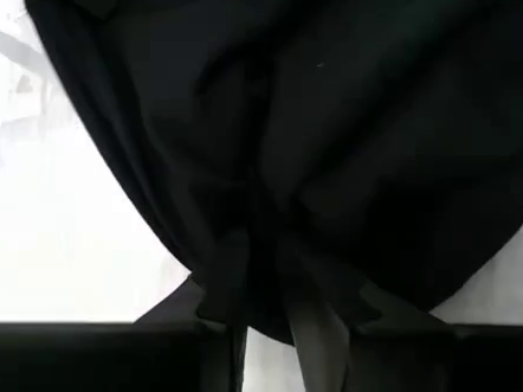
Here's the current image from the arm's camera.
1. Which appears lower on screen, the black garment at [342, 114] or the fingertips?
the fingertips
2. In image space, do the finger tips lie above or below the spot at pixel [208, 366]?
above
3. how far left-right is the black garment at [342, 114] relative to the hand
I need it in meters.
right by 0.024m
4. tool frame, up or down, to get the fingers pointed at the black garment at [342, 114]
up
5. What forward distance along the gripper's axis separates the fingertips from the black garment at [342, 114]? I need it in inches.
around 0.7in
